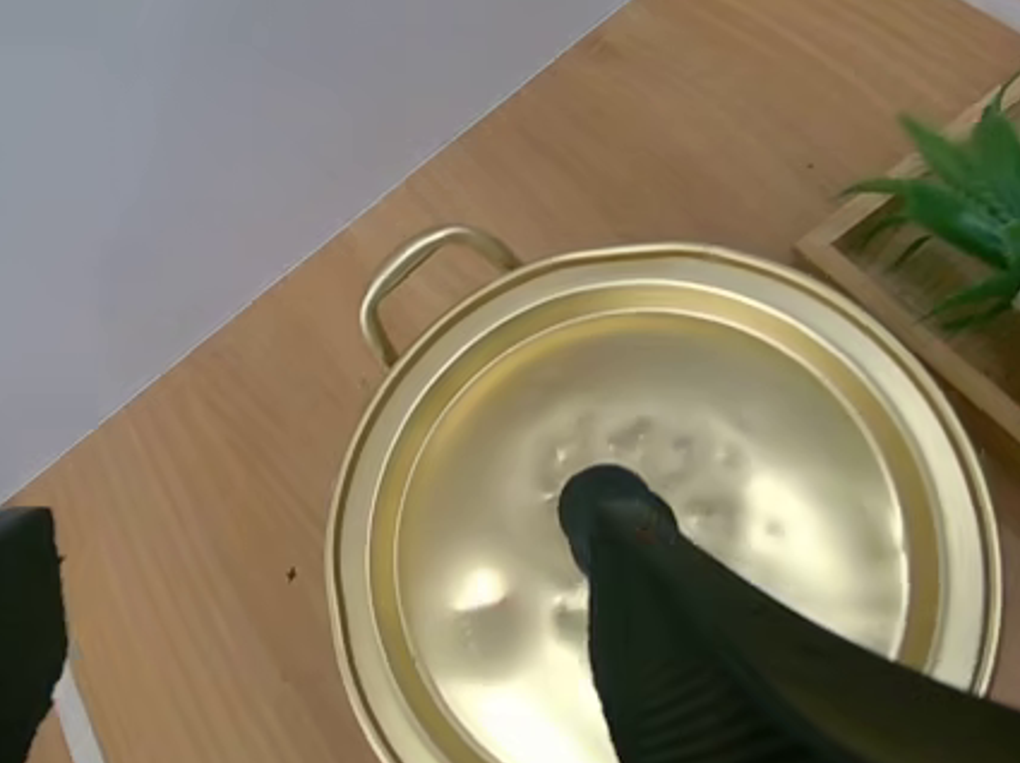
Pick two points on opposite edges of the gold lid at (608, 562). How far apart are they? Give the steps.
Physical size ~ 17.1 cm
Opposite edges: (356, 711), (927, 376)
Size in the image = sqrt((927 - 356)**2 + (711 - 376)**2) = 662 px
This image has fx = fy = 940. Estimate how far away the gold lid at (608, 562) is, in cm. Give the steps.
Distance = focal length * physical size / size in the image = 940 * 17.1 / 662 = 24.3 cm
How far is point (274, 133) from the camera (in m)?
0.358
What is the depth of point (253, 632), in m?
0.350
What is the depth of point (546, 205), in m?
0.384
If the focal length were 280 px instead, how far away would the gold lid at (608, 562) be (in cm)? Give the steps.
Distance = focal length * physical size / size in the image = 280 * 17.1 / 662 = 7.2 cm
